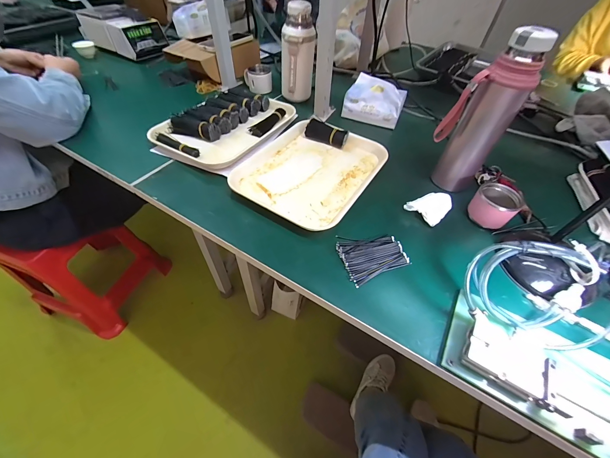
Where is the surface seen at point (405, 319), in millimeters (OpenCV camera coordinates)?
(138, 124, 366)

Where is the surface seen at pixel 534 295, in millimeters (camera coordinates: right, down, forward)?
(332, 96, 386)

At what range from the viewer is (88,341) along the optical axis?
104.2 cm

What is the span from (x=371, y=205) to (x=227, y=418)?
85.8cm

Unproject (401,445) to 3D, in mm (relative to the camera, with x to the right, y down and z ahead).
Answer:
(168, 378, 465)

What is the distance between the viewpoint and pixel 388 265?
414 mm

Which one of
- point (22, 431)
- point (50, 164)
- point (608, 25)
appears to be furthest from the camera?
point (608, 25)

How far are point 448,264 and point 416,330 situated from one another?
0.442 feet

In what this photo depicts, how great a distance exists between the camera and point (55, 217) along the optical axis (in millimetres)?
734

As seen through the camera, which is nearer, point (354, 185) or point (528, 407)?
point (528, 407)

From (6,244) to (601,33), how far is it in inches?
84.05

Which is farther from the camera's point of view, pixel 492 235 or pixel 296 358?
pixel 296 358

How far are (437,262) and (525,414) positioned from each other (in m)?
0.205

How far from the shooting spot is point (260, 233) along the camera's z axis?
0.444 metres

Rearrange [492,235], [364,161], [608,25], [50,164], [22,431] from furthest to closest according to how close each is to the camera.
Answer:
[608,25] > [22,431] > [50,164] > [364,161] > [492,235]

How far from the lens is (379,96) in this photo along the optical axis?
65.2cm

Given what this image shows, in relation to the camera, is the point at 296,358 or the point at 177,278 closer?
the point at 296,358

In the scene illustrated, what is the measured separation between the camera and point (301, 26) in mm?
629

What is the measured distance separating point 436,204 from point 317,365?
787mm

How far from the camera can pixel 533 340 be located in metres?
0.373

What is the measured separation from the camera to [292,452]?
90.4 cm

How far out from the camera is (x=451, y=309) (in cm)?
37.2

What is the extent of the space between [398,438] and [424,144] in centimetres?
60.8
